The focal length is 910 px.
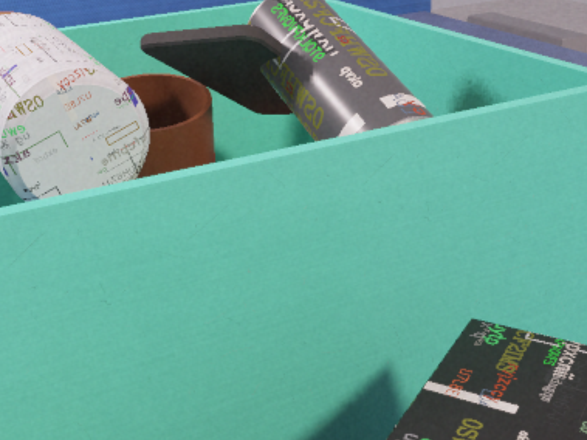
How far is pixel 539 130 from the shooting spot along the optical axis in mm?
435

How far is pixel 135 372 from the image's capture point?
0.366 m

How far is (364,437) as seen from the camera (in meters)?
0.449

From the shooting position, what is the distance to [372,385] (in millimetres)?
438

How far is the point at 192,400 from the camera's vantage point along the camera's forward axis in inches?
15.21

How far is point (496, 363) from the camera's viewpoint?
0.360 meters

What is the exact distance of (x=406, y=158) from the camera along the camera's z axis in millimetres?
400

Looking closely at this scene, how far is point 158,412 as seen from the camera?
0.379 meters
